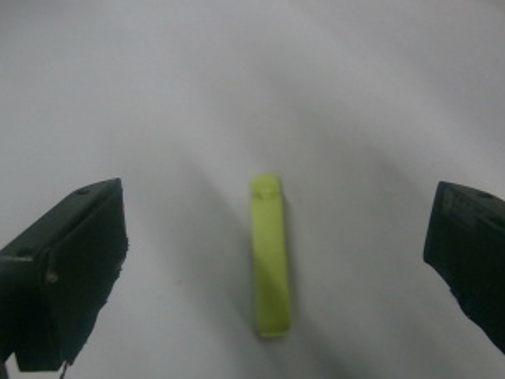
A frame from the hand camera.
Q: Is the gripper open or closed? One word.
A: Open
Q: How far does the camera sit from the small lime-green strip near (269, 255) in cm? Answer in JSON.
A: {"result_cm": 14.8}
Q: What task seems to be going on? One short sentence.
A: The gripper seems to be lining up to pick up a small item.
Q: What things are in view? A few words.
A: Green strip, pale surface, dark gripper fingers
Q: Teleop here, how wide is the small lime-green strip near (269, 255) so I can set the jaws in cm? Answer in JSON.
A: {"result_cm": 1.5}
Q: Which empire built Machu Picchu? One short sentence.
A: The Inca Empire built Machu Picchu.
